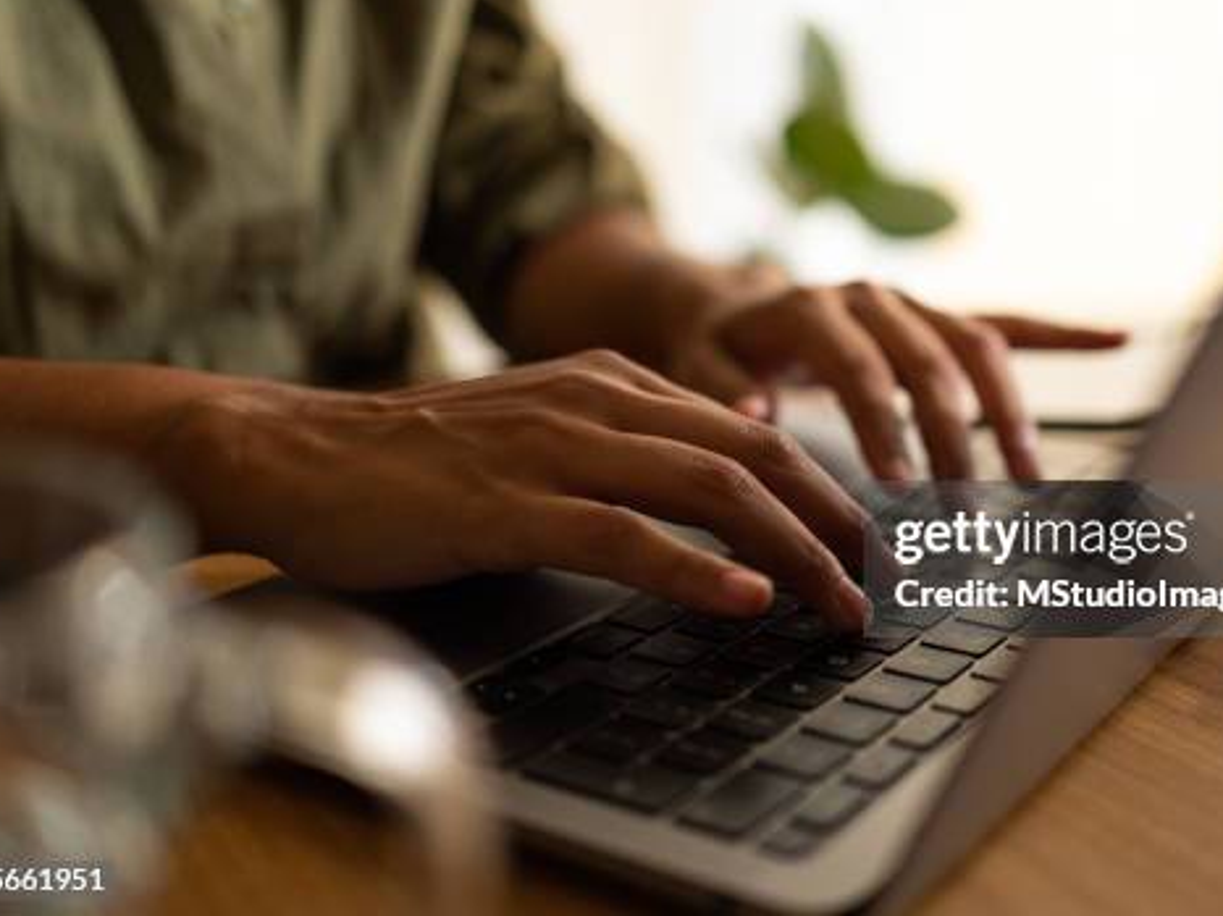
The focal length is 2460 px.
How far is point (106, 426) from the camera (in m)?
0.69
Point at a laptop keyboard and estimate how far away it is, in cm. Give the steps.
Position in the image: (744, 712)
Edge pixels: (492, 728), (990, 696)
Size in pixels = √((990 - 492)² + (728 - 696)²) = 499 px
True size ≈ 11.5 cm
Distance from the camera = focal length × true size / size in pixels = 2460 × 11.5 / 499 = 56.7 cm
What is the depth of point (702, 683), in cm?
57.8
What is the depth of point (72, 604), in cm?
44.4
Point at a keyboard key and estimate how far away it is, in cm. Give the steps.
Position in the image: (615, 783)
Edge pixels: (526, 770), (688, 791)
Size in pixels = √((688 - 526)² + (791 - 770)²) = 163 px
True size ≈ 3.5 cm
Distance from the camera = focal length × true size / size in pixels = 2460 × 3.5 / 163 = 52.8 cm
